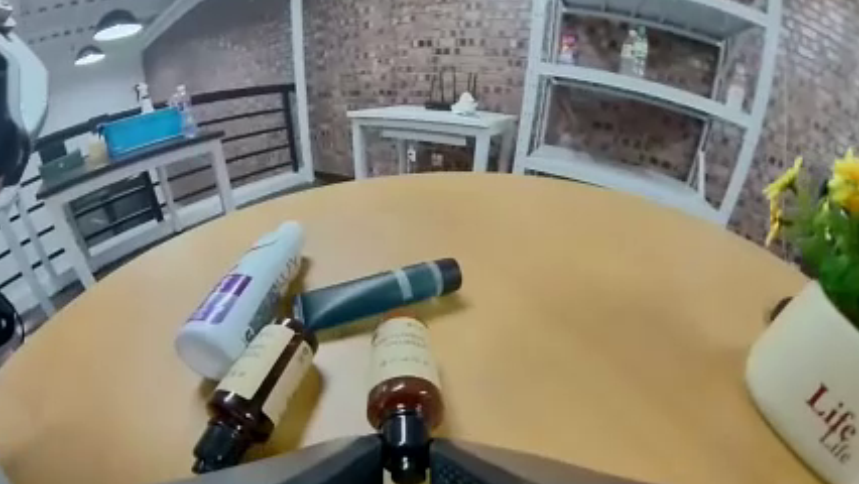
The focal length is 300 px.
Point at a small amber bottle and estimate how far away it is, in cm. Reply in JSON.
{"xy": [404, 402], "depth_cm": 11.2}
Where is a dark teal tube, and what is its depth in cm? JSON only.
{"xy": [363, 297], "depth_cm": 18.4}
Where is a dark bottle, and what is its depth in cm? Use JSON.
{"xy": [247, 406], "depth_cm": 10.8}
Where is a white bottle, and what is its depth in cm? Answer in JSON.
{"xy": [247, 295], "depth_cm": 15.4}
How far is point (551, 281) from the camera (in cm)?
23.2
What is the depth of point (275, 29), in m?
2.43
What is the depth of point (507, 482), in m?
0.07
